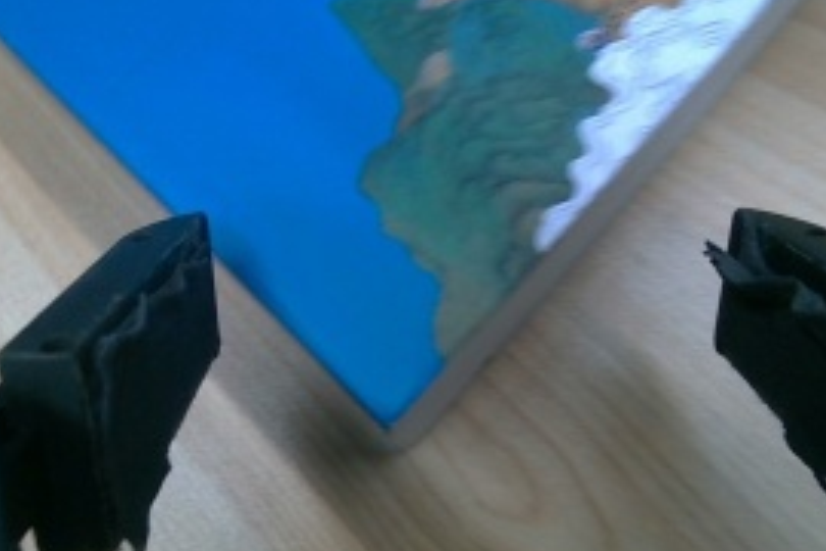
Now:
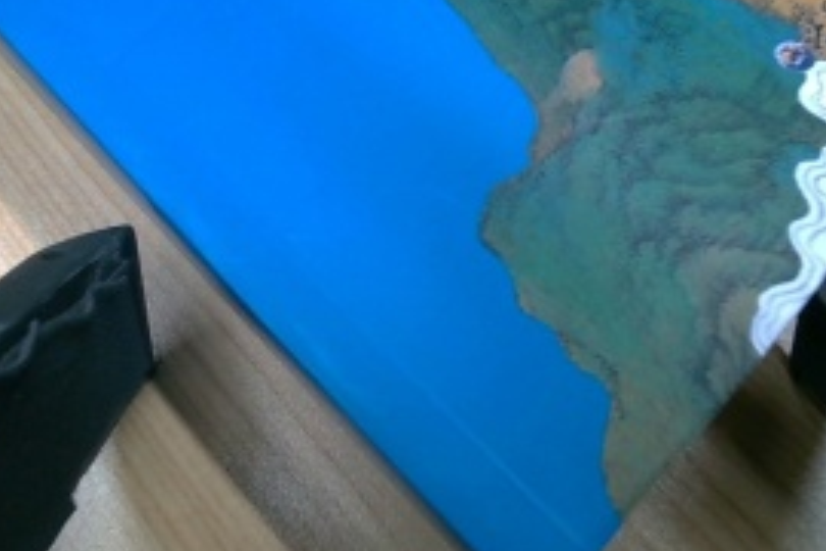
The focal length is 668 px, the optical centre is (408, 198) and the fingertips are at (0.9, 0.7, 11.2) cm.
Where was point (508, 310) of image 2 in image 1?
[374, 234]
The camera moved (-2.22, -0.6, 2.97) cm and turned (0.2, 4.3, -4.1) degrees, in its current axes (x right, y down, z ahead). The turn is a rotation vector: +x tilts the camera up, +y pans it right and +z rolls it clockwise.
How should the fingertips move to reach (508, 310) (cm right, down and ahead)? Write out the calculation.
In image 1: (374, 234)
Lens distortion: small
Without the rotation = (374, 234) rotated by (-0.2, -4.3, 4.1) degrees = (321, 232)
Shift in x = 321 - 508 = -187 px
Pixels from centre = 321 - 408 = -87 px
Depth = (focal length × move right - pixels from centre × move ahead) / shift = (668 × (-2.22) - (-87) × 2.97) / (-187) = (-1482.96 - (-258.39)) / (-187) = -1224.57 / (-187) = 6.5 cm
Right of the camera = (x - centre x) × depth / focal length = (508 - 408) × 6.5 / 668 = 1.0 cm
Down from the camera = (y - centre y) × depth / focal length = (310 - 198) × 6.5 / 668 = 1.1 cm
Offset = (right, down, depth) - fingertips = (1.0, 1.1, 6.5) - (0.9, 0.7, 11.2) = (0.1, 0.4, -4.7) cm
Is that point where the fingertips would close? maybe
